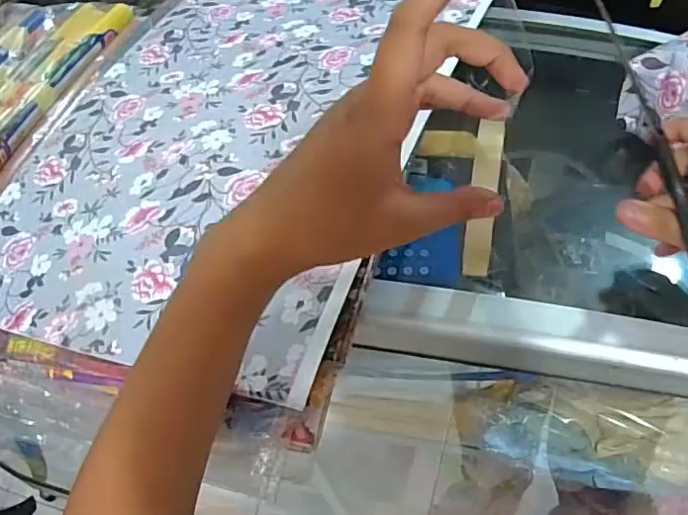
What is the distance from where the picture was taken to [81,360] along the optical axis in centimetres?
33.2

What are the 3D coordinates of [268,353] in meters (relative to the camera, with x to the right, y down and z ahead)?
(-0.039, 0.047, 0.303)

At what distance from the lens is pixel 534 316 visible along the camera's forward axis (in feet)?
1.068

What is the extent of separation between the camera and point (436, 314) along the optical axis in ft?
1.117

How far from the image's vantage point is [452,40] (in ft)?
0.784

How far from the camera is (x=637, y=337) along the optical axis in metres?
0.309

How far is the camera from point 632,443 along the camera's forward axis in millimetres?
415

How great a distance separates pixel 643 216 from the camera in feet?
0.898

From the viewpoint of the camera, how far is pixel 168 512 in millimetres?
258

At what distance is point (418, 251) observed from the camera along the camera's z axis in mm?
433
